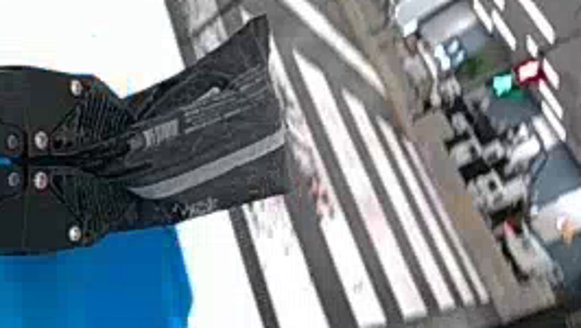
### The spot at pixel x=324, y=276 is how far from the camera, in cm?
238.3

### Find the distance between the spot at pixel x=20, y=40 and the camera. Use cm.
38.1

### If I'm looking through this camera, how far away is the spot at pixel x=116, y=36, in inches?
19.6

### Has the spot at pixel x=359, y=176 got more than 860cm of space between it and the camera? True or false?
False.

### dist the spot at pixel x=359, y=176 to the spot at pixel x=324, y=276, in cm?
142.4

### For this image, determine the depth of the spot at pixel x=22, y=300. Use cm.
28.1

